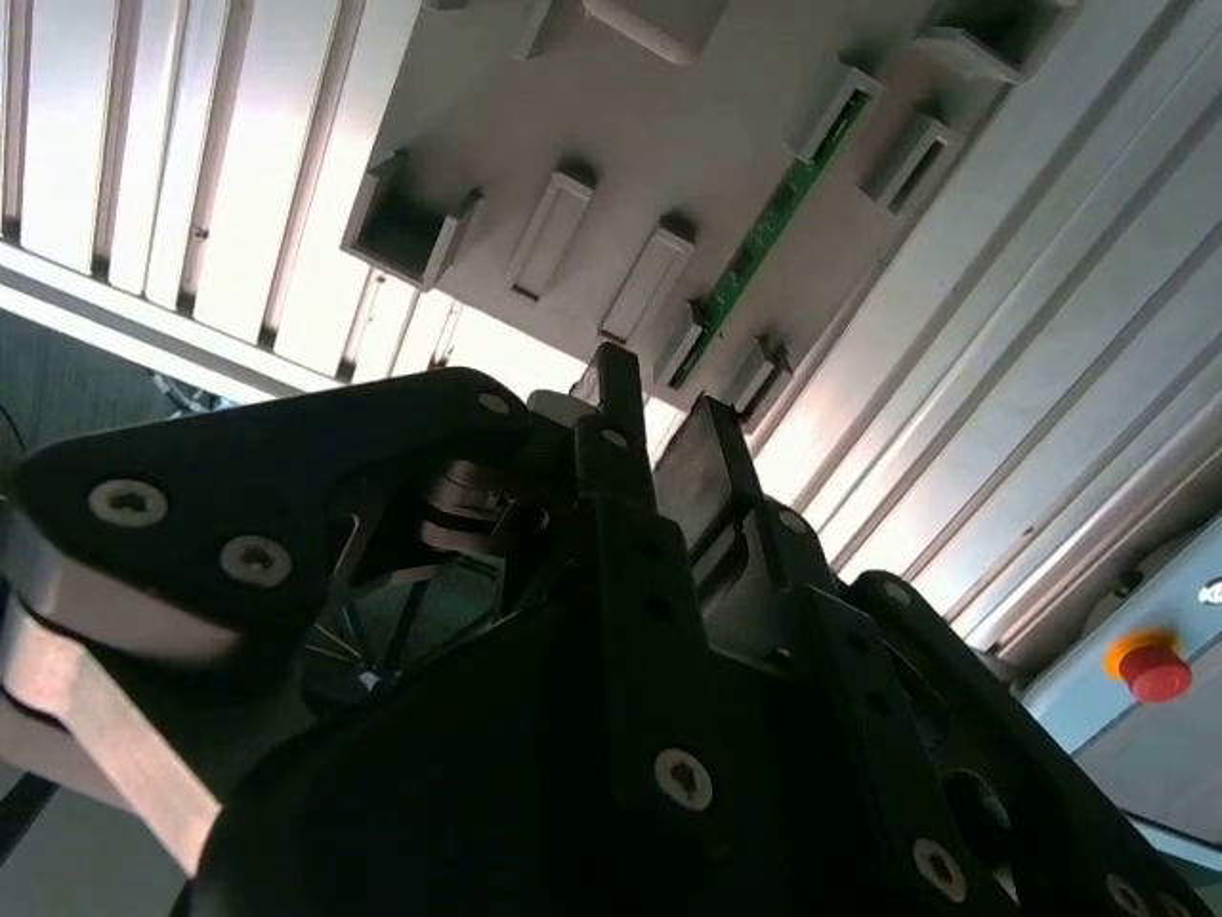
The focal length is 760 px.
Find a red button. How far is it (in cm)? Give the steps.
Pixel: (1156, 673)
Edge pixels: (1156, 646), (1156, 702)
Span in pixels = 702 - 646 = 56 px
Actual span ~ 2.8 cm
Distance from the camera = focal length * actual span / span in pixels = 760 * 2.8 / 56 = 38.0 cm
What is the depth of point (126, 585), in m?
0.06
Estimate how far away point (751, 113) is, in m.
0.29
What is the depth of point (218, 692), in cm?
6.9
